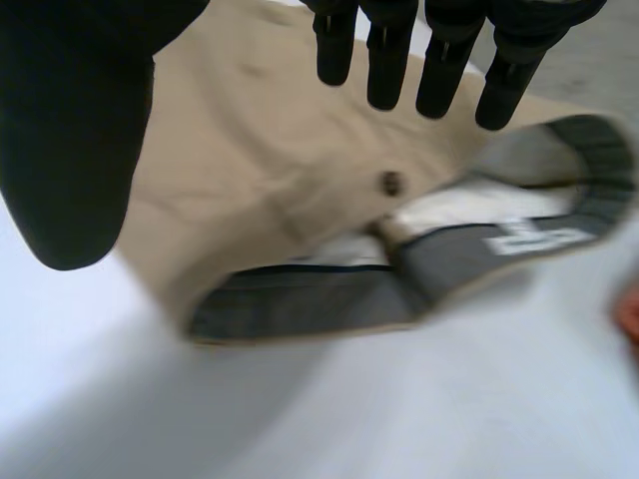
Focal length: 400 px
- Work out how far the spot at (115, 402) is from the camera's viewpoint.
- It's about 0.171 metres away.
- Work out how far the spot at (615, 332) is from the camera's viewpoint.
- It's about 0.365 metres away.
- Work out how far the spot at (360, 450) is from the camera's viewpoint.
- It's about 0.201 metres away.
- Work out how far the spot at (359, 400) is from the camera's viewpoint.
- It's about 0.218 metres away.
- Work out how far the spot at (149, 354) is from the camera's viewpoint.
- It's about 0.189 metres away.
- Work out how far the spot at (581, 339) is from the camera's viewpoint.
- It's about 0.336 metres away.
